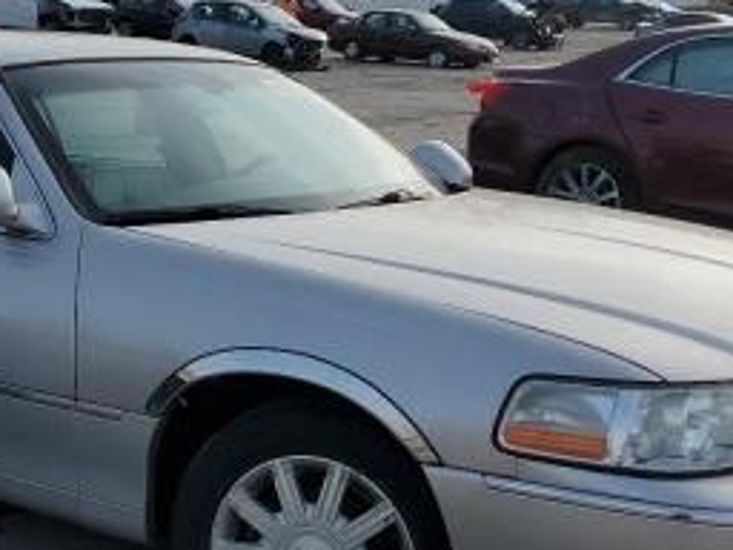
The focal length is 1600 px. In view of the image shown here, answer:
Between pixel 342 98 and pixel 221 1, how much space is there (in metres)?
9.00

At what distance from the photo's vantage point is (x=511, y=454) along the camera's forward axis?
11.1 ft

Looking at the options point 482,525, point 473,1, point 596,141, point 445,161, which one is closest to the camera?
point 482,525

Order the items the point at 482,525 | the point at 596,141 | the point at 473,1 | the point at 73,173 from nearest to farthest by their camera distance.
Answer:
1. the point at 482,525
2. the point at 73,173
3. the point at 596,141
4. the point at 473,1

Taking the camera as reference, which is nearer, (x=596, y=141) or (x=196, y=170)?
(x=196, y=170)

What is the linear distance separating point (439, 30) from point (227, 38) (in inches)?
255

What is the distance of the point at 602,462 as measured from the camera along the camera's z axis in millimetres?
3342

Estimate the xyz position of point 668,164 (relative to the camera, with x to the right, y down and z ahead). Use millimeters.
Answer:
(1741, -636, 9605)

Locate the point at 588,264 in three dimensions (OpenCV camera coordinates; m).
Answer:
(0.54, -0.02, 4.06)

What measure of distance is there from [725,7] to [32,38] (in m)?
64.2

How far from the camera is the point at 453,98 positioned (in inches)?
1115

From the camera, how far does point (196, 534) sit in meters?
3.81

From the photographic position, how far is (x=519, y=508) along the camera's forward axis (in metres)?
3.36

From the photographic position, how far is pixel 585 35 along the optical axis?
6198cm

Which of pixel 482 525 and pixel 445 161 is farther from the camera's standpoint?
pixel 445 161

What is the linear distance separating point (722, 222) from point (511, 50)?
40.2 m

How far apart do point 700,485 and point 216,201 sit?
1601 mm

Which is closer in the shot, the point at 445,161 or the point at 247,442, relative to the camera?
the point at 247,442

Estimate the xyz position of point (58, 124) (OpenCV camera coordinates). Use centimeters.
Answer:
(-84, -41, 436)

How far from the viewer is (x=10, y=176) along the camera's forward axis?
167 inches

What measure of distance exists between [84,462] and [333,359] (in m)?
0.82

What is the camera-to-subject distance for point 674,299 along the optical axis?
3.83 m

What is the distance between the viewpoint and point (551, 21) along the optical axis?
51.9 meters
